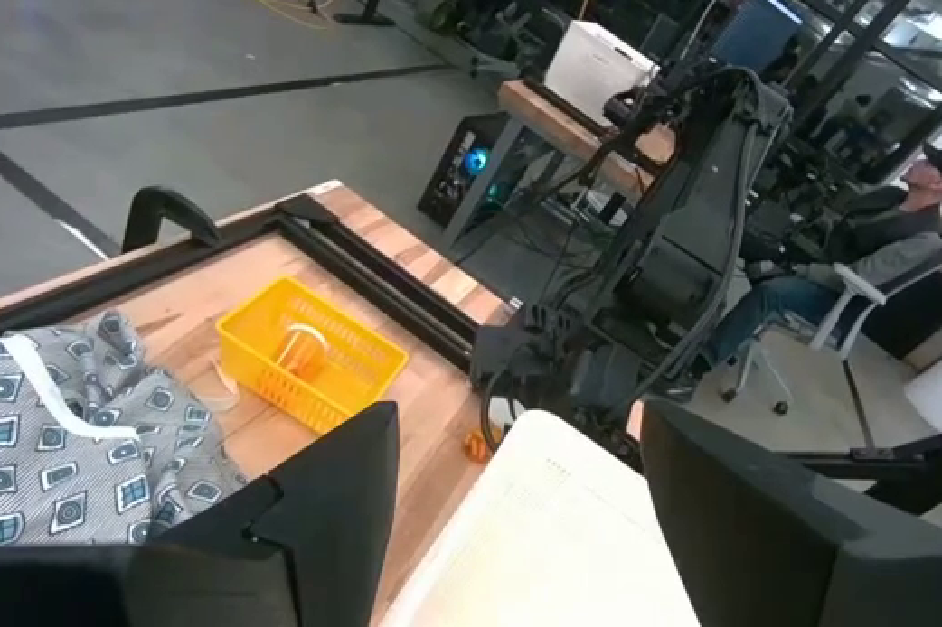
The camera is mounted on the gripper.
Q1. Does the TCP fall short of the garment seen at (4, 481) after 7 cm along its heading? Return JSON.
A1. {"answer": true}

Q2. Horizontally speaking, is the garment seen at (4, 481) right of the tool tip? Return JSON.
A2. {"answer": false}

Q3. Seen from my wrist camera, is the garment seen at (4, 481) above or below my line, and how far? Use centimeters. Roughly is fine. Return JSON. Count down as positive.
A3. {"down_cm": 12}

